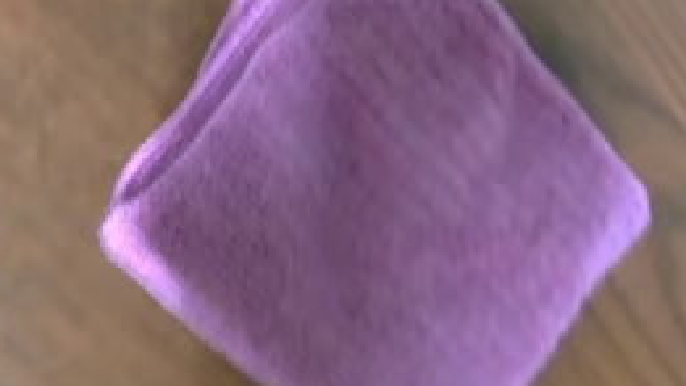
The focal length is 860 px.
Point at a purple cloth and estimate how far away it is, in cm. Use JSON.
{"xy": [379, 214], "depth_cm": 24.4}
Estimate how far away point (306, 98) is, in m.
0.230
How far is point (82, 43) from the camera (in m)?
0.246
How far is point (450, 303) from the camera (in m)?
0.258
